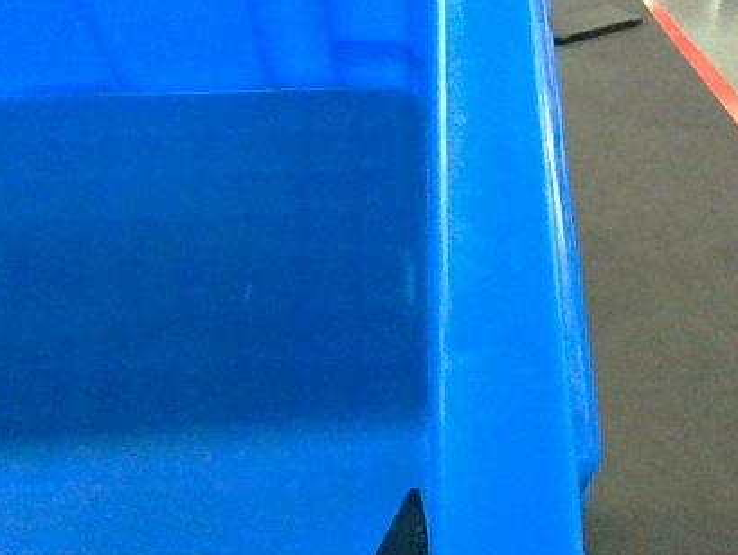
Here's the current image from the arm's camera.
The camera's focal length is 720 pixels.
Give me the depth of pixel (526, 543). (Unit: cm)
7.0

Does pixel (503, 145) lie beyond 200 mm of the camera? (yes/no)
No

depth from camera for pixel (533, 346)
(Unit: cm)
8.0

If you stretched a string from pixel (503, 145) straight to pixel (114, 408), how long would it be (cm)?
20.6

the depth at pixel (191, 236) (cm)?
27.9

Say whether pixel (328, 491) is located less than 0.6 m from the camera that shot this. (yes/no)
Yes

